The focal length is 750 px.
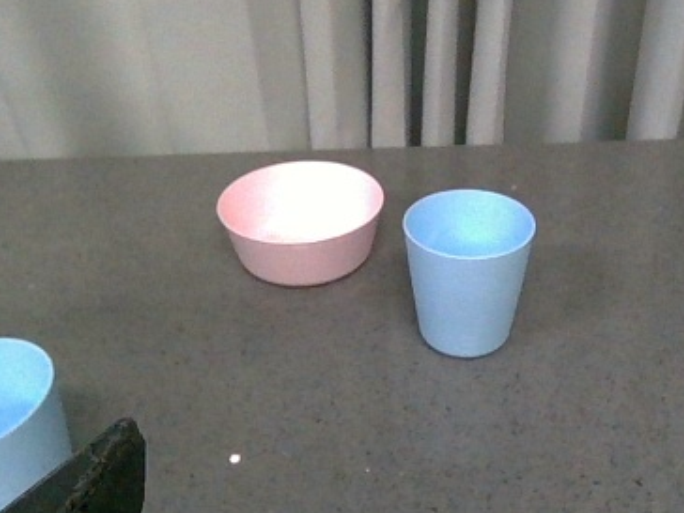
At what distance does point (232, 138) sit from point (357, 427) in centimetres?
39.1

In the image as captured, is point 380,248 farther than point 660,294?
Yes

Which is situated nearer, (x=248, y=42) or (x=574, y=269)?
(x=574, y=269)

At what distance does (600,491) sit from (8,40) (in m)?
0.602

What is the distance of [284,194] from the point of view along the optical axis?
58.6cm

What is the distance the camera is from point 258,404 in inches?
16.81

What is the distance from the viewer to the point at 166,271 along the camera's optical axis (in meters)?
0.550

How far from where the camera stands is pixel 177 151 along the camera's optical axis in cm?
73.6

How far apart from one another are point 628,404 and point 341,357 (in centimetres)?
16.9

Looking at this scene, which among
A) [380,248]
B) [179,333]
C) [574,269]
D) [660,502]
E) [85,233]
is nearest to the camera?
[660,502]

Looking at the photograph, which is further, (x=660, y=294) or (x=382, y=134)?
(x=382, y=134)

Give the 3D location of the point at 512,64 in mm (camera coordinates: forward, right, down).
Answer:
(675, 155, -174)

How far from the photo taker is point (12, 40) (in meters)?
0.671

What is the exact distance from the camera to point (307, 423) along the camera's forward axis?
412 mm

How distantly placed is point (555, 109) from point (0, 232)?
499 millimetres

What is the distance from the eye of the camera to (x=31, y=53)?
682 millimetres

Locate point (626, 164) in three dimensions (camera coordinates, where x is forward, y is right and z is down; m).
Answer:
(0.663, 0.258, -0.083)

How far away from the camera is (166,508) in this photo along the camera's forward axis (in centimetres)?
36.9

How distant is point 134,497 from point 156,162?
2.085 ft

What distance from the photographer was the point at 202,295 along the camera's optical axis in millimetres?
522

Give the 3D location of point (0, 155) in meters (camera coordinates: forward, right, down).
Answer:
(0.742, -0.328, -0.098)

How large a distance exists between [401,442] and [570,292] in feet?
0.591

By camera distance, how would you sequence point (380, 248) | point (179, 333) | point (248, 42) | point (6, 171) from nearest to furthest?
point (179, 333), point (380, 248), point (248, 42), point (6, 171)
